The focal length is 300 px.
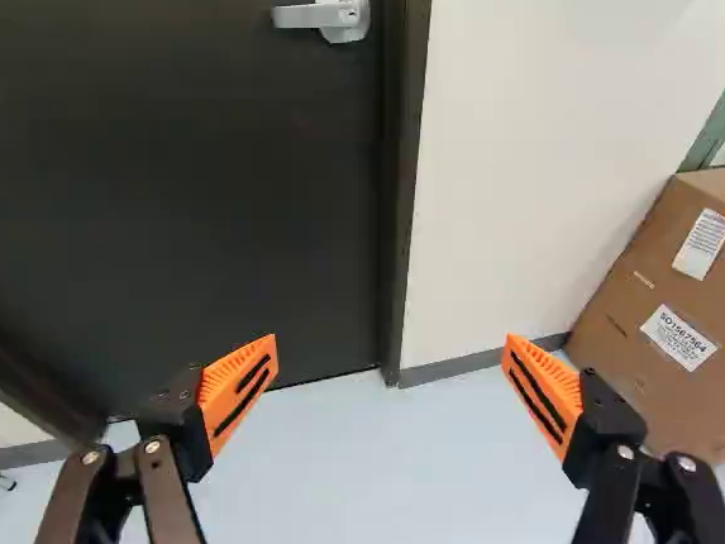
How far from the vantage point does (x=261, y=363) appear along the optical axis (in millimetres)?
171

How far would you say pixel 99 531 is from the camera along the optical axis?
94mm

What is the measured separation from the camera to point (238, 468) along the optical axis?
0.83 meters

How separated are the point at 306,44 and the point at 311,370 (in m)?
0.81

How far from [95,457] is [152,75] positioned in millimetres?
545

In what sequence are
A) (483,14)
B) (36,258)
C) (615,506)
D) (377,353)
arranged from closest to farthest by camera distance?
(615,506) → (483,14) → (36,258) → (377,353)

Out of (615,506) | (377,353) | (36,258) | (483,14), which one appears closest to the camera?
(615,506)

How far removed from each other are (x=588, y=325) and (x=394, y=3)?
1.05 metres

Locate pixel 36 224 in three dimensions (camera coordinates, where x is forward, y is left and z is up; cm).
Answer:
(54.8, 56.9, 8.3)

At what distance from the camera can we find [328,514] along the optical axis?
2.429ft

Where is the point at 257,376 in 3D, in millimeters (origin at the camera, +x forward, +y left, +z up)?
(168, 57, -57)

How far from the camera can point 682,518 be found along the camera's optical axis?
79 millimetres

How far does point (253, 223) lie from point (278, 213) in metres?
0.06

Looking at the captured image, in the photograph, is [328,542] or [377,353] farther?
[377,353]

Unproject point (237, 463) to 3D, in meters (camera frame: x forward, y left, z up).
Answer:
(0.842, 0.344, -0.527)

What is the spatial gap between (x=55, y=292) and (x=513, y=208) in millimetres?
964

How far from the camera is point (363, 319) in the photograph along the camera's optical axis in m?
0.86

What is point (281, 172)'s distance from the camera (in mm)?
576

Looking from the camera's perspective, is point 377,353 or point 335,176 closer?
point 335,176

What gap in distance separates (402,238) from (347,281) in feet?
0.69

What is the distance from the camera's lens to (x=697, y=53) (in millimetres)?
490

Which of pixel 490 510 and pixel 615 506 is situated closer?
pixel 615 506

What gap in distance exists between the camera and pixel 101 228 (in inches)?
22.67
